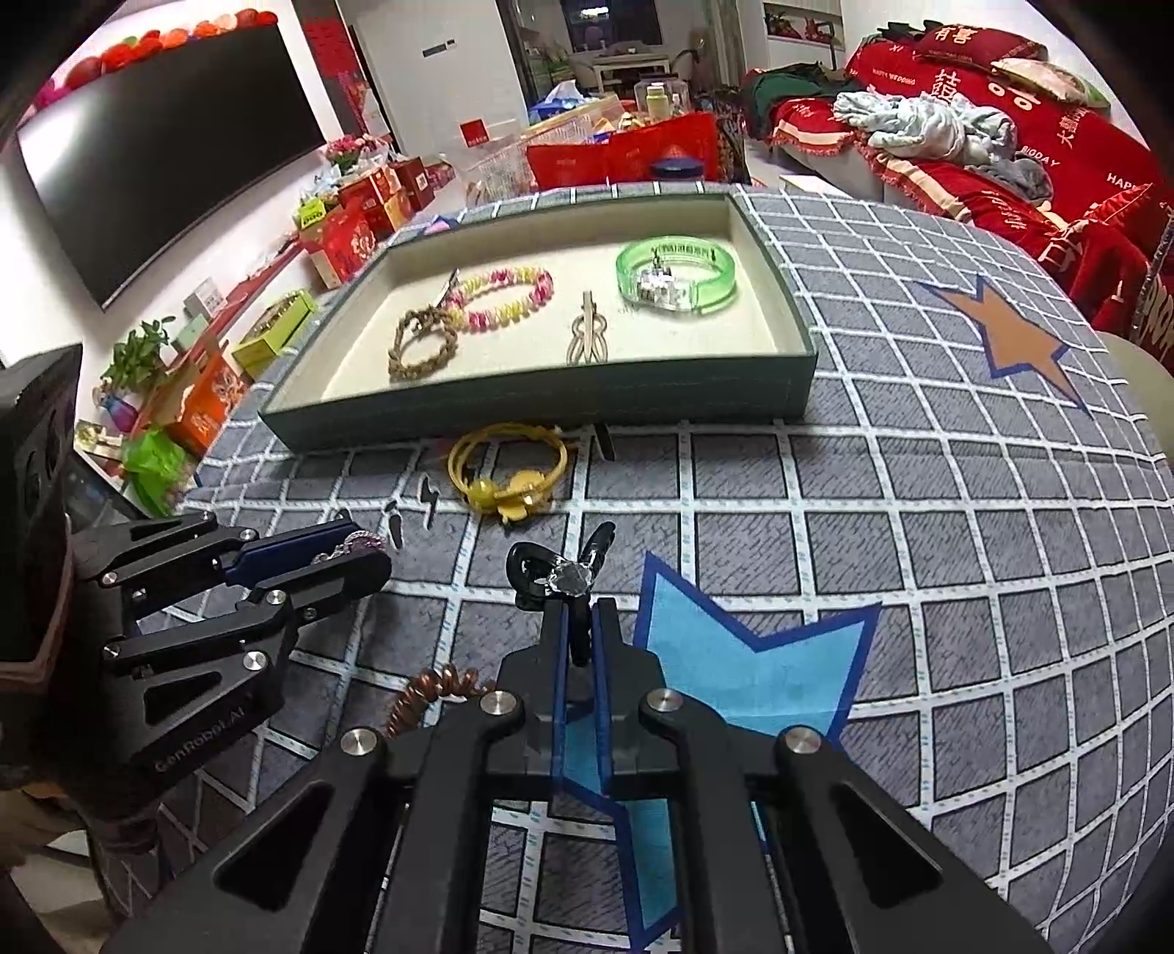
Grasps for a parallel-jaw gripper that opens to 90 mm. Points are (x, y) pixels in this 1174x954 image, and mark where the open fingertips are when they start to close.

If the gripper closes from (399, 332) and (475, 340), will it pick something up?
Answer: Yes

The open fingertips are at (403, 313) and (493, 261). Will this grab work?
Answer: No

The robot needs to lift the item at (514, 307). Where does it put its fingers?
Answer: [[390, 335], [476, 351]]

